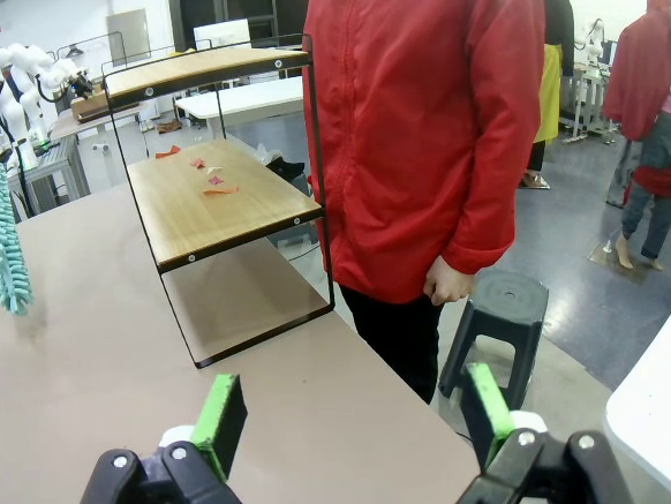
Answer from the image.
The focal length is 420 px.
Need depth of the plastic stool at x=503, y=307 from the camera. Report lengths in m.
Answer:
1.181
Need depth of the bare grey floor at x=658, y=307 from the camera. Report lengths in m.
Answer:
1.548
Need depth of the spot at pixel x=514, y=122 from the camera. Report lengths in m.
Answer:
0.486
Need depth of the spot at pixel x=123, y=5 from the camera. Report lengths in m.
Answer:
4.831
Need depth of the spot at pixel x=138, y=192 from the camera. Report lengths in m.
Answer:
0.587
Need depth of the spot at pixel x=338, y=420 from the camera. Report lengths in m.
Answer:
0.426
